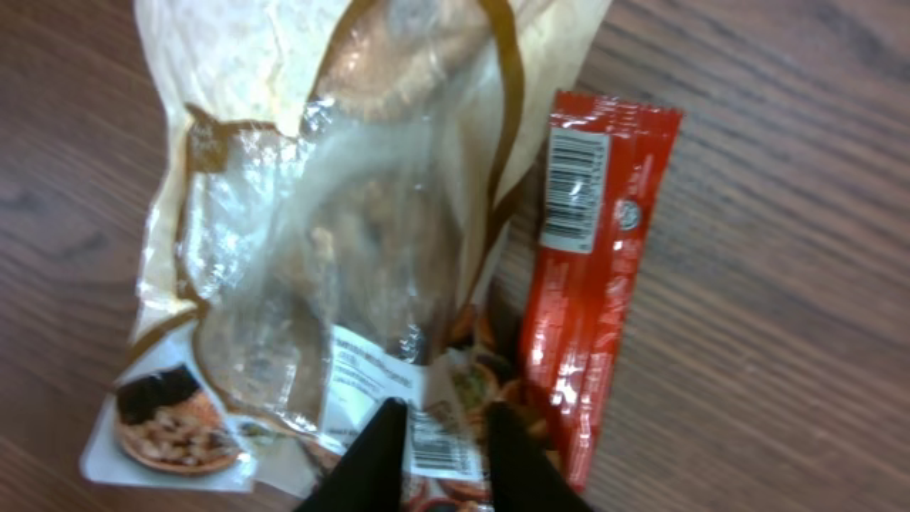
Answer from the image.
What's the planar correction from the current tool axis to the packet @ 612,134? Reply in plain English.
In gripper coordinates, pointing the fingers straight at the packet @ 612,134 calls for a shift of 0.043 m right and 0.049 m up.

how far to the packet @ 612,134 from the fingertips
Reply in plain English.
The distance from the fingertips to the packet @ 612,134 is 0.084 m.

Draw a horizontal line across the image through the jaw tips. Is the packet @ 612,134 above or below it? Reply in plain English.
The packet @ 612,134 appears above the jaw tips in the image.

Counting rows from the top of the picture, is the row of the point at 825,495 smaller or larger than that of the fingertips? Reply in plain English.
The row number is larger for the point at 825,495.

